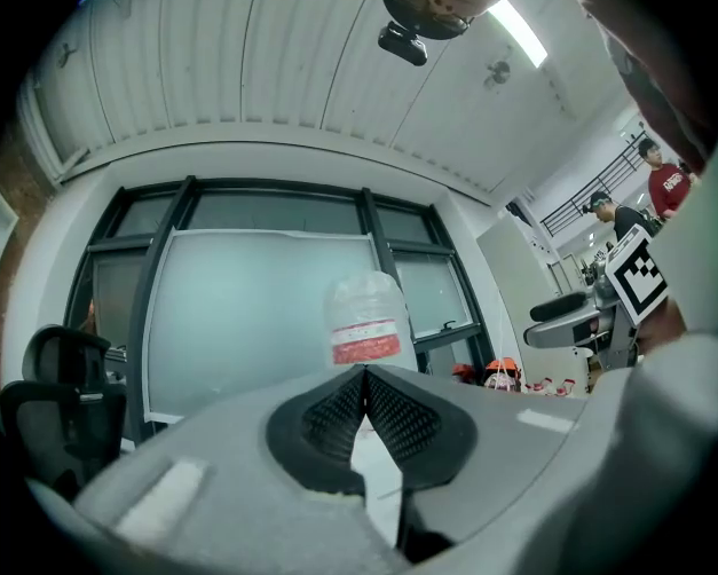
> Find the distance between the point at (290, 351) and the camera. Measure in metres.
0.925
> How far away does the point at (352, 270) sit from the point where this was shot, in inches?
50.5
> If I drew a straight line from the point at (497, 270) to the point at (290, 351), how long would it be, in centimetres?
174.7
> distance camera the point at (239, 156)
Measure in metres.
1.016
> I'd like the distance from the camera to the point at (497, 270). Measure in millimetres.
1295
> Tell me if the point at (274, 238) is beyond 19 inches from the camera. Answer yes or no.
yes
